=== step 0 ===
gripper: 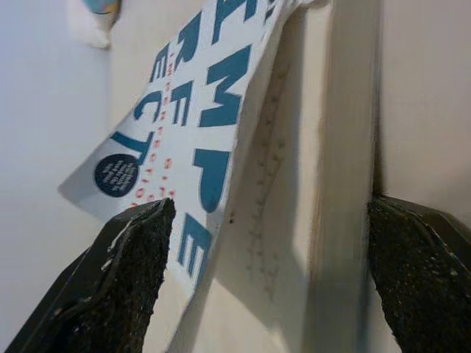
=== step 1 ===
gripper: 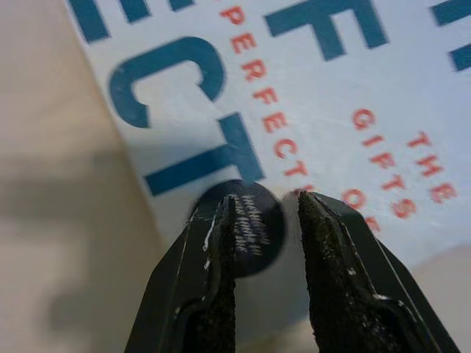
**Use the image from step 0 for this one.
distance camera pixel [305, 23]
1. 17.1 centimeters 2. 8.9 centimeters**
2

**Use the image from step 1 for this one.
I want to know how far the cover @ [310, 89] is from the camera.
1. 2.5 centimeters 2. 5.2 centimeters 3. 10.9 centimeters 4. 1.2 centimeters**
3

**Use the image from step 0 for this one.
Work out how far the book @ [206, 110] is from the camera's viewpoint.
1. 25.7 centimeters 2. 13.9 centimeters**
2

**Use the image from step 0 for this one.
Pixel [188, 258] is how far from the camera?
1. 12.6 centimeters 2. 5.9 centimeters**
1

